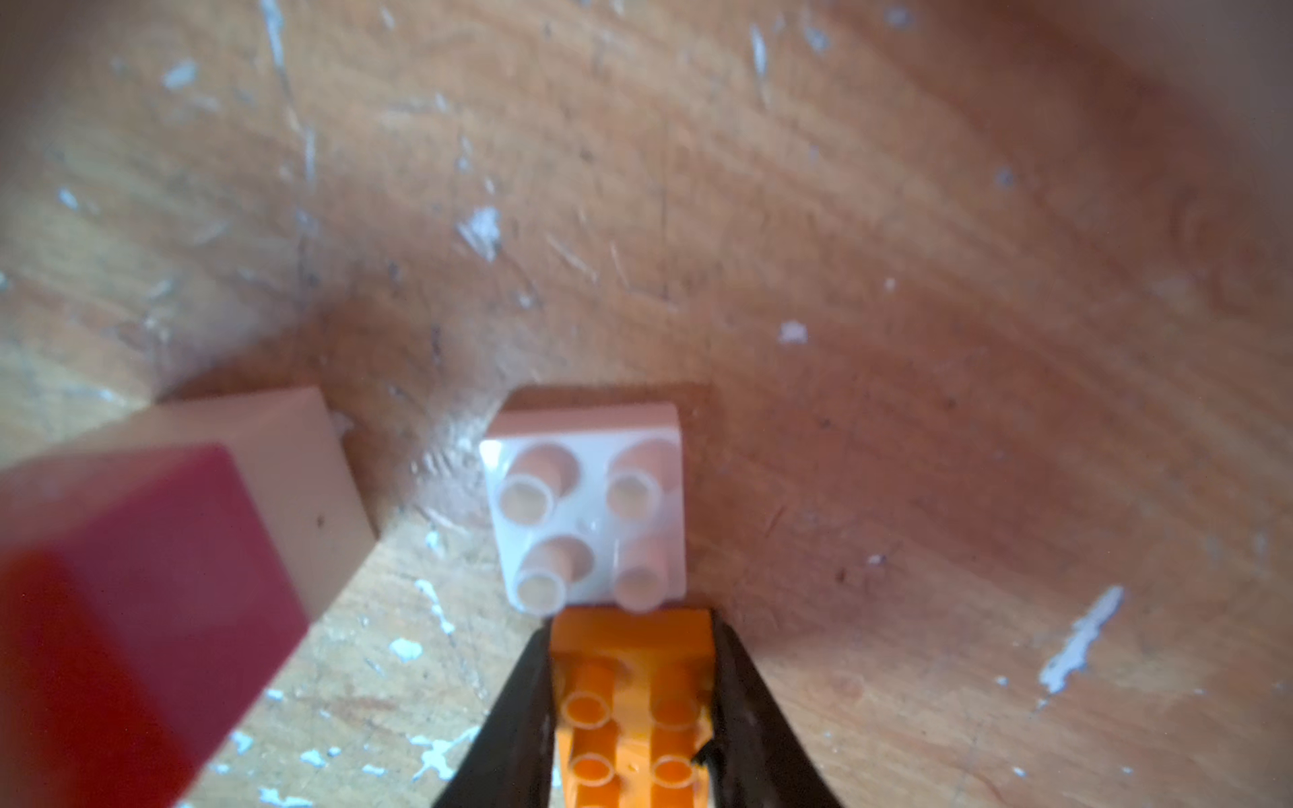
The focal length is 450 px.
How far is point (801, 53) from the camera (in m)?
0.060
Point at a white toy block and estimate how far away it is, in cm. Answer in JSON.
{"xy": [581, 469], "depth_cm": 7.5}
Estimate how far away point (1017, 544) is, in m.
0.086
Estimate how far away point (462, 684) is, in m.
0.102
